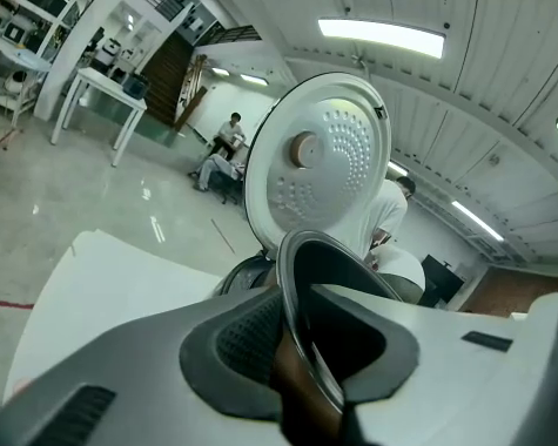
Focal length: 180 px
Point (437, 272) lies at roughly 11.0 ft from the camera.
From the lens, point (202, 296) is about 1.2 ft away.
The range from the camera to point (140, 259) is 1.1 ft.
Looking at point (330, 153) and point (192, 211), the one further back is point (192, 211).
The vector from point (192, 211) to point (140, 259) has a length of 6.3 ft.
